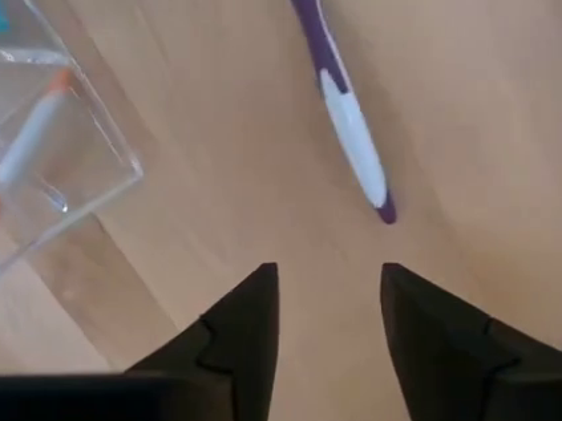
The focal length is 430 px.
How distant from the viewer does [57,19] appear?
0.577 ft

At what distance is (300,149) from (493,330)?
0.407 feet

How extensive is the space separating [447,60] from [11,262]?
0.725ft

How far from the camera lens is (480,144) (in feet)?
0.565

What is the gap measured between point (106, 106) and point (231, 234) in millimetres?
77

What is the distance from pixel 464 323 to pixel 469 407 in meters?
0.013

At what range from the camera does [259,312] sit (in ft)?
0.251

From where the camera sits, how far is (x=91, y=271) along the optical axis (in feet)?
0.699

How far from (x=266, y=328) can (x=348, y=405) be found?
0.547 ft

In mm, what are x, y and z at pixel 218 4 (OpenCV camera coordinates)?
(-24, -80, 167)

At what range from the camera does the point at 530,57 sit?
16.0cm

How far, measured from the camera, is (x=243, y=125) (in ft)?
0.595

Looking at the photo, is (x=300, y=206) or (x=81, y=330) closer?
(x=300, y=206)

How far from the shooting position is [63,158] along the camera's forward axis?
0.195 meters

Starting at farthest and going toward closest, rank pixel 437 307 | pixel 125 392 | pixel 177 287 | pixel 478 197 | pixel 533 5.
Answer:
pixel 177 287, pixel 478 197, pixel 533 5, pixel 437 307, pixel 125 392

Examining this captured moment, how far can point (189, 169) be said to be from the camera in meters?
0.190

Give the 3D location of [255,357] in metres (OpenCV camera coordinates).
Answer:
(-0.004, 0.024, 0.071)

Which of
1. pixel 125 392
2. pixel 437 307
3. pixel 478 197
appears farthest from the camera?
pixel 478 197

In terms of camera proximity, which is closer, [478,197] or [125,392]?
[125,392]

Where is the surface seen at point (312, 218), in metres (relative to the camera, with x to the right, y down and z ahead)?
(0.014, 0.003, 0.191)

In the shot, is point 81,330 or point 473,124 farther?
point 81,330

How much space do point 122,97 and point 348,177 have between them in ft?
0.332

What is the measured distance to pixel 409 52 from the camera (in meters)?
0.164
